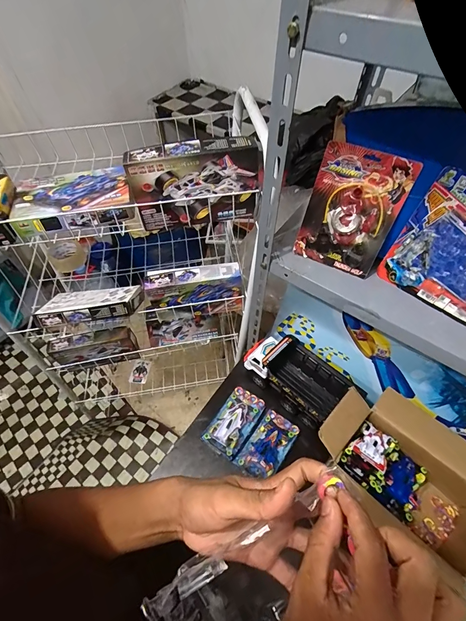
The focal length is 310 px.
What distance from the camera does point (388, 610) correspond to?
0.187 metres

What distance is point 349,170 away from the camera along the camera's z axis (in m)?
0.521

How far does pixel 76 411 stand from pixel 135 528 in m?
1.551

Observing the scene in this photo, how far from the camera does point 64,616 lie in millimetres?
226

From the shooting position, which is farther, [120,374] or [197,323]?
[120,374]

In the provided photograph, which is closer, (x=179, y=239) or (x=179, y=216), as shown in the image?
(x=179, y=216)

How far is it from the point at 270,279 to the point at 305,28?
3.584 feet

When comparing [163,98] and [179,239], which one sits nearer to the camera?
[179,239]

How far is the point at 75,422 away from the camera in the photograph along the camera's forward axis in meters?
1.579

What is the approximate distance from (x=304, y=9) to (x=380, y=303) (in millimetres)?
466

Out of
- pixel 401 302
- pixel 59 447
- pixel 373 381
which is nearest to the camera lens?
pixel 401 302

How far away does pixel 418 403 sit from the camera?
2.688ft

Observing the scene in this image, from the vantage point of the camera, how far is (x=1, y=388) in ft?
5.670

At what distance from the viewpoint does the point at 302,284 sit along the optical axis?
61.8cm

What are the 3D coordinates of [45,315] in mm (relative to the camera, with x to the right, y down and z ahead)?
(-450, 11, 741)

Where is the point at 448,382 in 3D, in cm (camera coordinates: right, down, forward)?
(54.4, 18.3, 77.9)

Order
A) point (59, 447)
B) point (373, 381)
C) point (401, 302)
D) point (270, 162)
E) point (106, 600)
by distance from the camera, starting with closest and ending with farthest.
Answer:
point (106, 600) → point (270, 162) → point (401, 302) → point (373, 381) → point (59, 447)

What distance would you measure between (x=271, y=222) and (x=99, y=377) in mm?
1456

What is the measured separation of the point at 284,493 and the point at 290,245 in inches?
19.75

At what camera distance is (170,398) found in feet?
5.292

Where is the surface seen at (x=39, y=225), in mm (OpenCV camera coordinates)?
(-379, -167, 604)

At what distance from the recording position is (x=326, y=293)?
589 millimetres

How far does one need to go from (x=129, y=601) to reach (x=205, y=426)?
1.918ft
